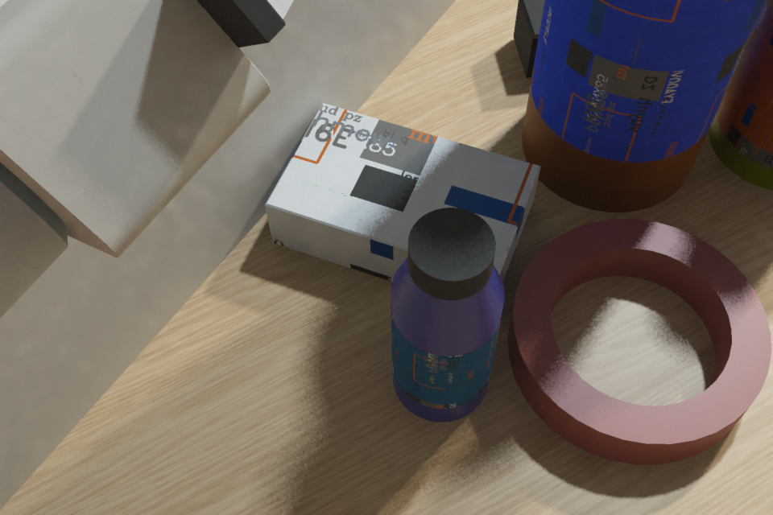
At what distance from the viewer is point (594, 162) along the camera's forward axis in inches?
16.50

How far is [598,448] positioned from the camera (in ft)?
1.228

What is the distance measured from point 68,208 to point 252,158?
0.811 feet

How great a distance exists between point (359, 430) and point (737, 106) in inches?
9.32

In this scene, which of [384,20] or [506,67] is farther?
[506,67]

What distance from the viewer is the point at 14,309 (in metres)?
0.318

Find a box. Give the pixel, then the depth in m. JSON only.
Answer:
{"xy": [386, 187], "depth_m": 0.416}

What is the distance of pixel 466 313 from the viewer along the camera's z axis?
12.56 inches

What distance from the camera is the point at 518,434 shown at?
1.267 ft

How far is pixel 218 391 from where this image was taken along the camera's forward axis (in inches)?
15.70

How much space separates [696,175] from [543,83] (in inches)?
4.06

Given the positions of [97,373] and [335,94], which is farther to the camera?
[335,94]

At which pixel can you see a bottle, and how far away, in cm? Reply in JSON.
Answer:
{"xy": [445, 315], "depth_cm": 31.9}

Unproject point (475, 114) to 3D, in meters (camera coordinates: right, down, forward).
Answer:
(0.047, -0.076, 0.482)

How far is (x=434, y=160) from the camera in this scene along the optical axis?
42.4 centimetres

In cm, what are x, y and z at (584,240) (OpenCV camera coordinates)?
(8.9, -0.8, 41.0)

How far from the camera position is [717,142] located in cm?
46.1

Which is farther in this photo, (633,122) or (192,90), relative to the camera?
(633,122)

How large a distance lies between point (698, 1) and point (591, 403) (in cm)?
16.0
